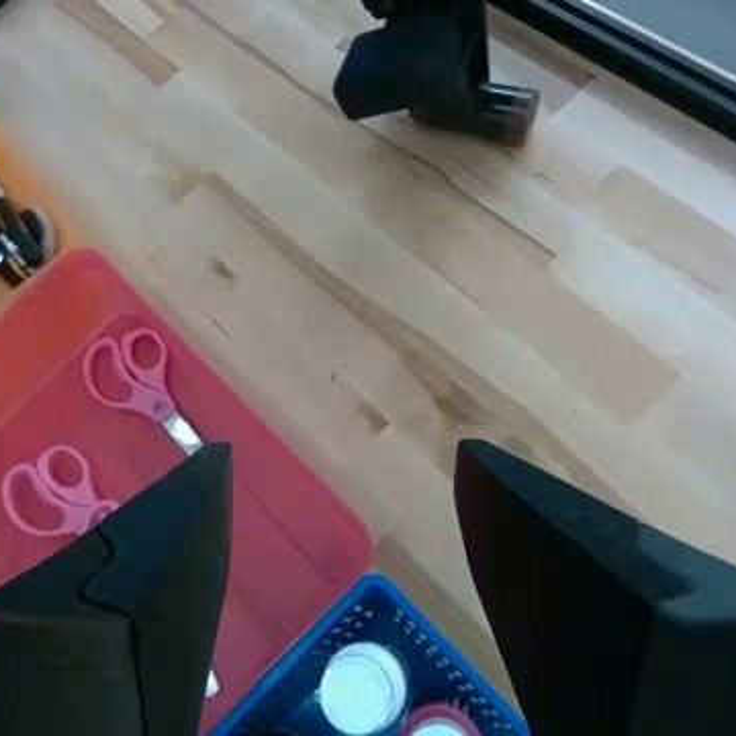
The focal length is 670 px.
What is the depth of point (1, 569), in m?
0.40
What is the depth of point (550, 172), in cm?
42.1
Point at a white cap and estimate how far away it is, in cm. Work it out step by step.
Pixel: (364, 677)
Opposite edges: (319, 688), (405, 688)
Size in pixels = 405 - 319 = 86 px
Actual size ≈ 3.4 cm
Depth = focal length × actual size / size in pixels = 670 × 3.4 / 86 = 26.5 cm
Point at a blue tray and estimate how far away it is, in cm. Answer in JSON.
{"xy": [377, 616], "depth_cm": 29.8}
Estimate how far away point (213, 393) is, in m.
0.42
